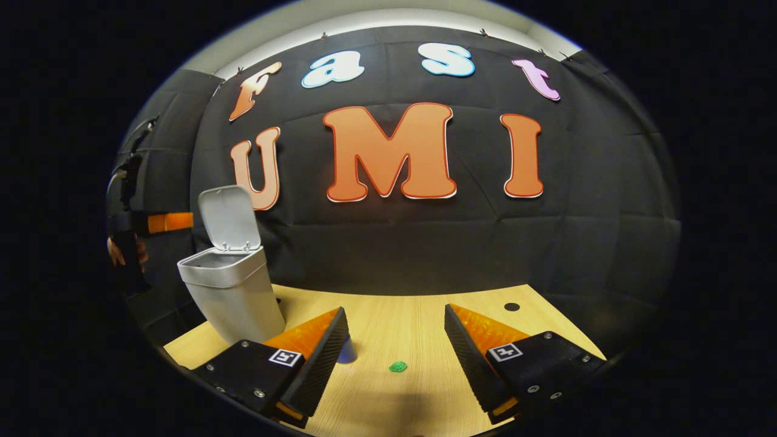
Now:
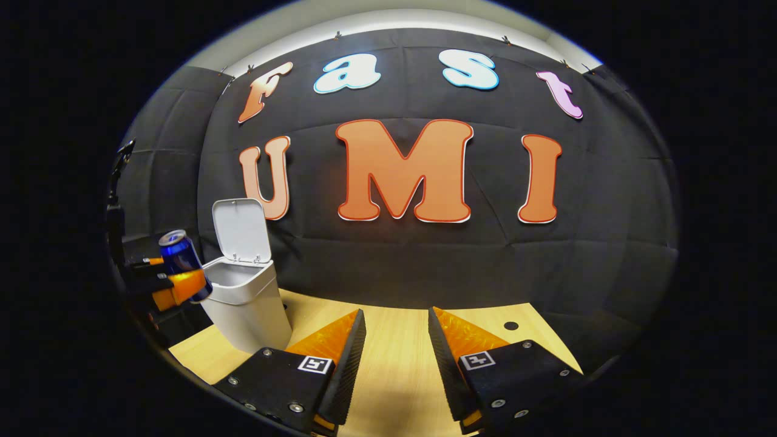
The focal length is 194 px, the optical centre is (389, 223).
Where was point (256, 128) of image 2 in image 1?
[247, 123]
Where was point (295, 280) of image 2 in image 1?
[288, 272]
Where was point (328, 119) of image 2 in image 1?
[316, 109]
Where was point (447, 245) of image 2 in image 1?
[437, 223]
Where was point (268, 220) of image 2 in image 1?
[258, 209]
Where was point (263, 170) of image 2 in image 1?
[253, 161]
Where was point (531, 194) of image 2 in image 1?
[515, 169]
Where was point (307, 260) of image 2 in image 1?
[298, 248]
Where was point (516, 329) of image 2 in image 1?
[517, 310]
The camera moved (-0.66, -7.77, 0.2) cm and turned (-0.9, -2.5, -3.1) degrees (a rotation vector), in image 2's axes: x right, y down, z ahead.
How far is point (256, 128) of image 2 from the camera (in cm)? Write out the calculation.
Same point in image 1: (247, 123)
Lens distortion: too large to triangulate
Depth by eye ≈ 56.1 cm
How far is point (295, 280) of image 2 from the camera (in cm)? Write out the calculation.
Same point in image 1: (288, 272)
Lens distortion: too large to triangulate
Depth by eye ≈ 72.3 cm
